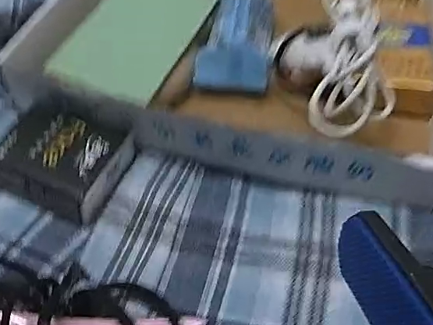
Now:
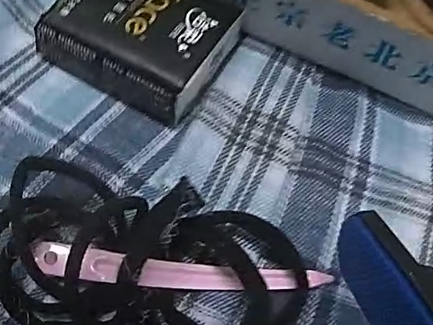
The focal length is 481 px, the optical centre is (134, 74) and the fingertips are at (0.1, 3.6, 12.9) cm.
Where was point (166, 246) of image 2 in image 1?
[69, 309]
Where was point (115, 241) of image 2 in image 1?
[41, 308]
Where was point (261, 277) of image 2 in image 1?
out of view
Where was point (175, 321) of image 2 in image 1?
out of view
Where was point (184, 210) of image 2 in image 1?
[77, 284]
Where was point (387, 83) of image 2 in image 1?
[256, 167]
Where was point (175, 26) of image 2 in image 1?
[78, 153]
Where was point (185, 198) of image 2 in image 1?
[76, 275]
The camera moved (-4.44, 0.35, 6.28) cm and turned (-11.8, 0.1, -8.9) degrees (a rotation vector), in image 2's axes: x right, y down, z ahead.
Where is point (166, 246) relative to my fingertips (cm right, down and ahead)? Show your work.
Same point in image 1: (69, 309)
Lens distortion: too large to triangulate
Estimated depth ≈ 13.1 cm
Right of the camera ≈ 0.9 cm
Down from the camera ≈ 4.9 cm
From the fingertips = (right, down, depth) - fingertips = (0.9, 4.9, 13.1) - (0.1, 3.6, 12.9) = (0.8, 1.3, 0.2) cm
Between the fingers? maybe
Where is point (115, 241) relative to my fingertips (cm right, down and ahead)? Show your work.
Same point in image 1: (41, 308)
Lens distortion: too large to triangulate
Estimated depth ≈ 13.0 cm
Right of the camera ≈ -0.5 cm
Down from the camera ≈ 4.7 cm
From the fingertips = (right, down, depth) - fingertips = (-0.5, 4.7, 13.0) - (0.1, 3.6, 12.9) = (-0.6, 1.1, 0.1) cm
Between the fingers? maybe
